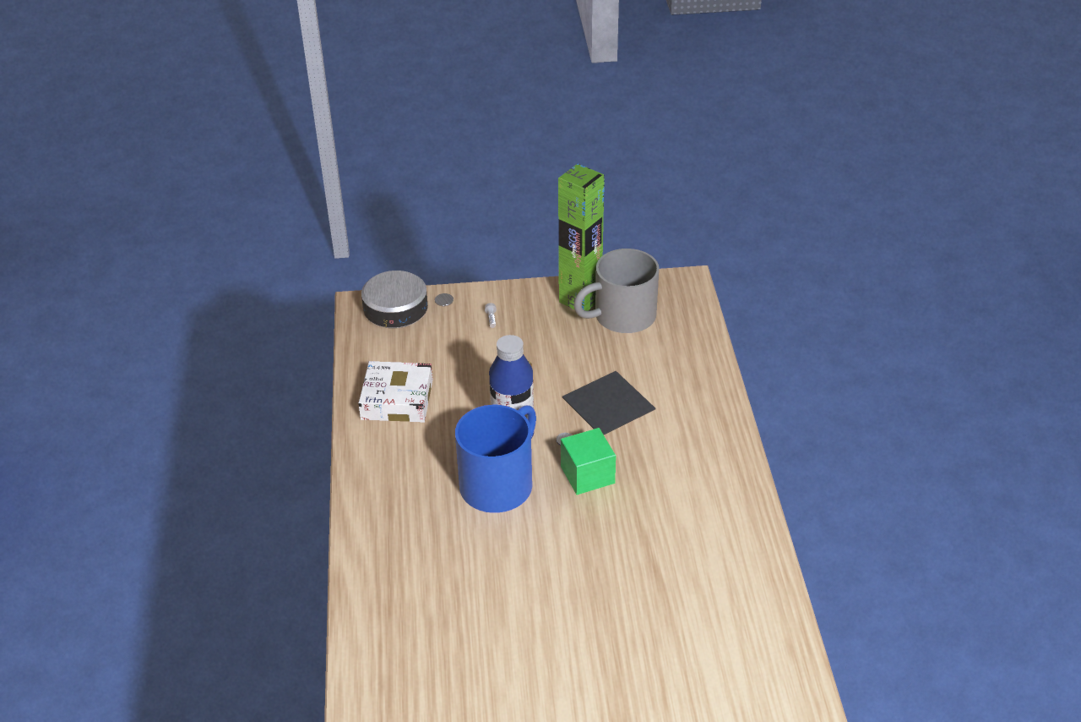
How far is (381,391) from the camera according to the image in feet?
5.344

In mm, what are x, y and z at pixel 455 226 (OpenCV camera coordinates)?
(-213, -336, 3394)

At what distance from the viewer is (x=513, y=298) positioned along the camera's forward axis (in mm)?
1801

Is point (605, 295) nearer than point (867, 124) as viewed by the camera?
Yes

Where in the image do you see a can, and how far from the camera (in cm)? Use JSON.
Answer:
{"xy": [394, 299], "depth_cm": 174.7}

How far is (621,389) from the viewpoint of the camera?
1664mm

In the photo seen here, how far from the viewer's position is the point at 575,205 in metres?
1.668

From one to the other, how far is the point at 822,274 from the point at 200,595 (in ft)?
5.303

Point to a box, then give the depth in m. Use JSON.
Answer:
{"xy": [579, 232], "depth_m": 1.691}

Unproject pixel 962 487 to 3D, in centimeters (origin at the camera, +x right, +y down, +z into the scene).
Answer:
(84.7, 25.4, 272.0)

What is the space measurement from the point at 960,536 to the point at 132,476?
5.450 ft

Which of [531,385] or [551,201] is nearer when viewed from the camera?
[531,385]

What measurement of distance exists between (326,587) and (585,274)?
108.6cm

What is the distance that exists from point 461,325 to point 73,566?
1238 mm

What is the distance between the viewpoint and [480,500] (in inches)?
59.50

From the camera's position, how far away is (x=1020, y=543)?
2.610 metres

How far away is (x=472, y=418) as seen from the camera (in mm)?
1522

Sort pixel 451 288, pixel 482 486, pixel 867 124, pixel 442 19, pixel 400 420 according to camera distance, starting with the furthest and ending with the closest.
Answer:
pixel 442 19 → pixel 867 124 → pixel 451 288 → pixel 400 420 → pixel 482 486

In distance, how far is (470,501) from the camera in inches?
59.96
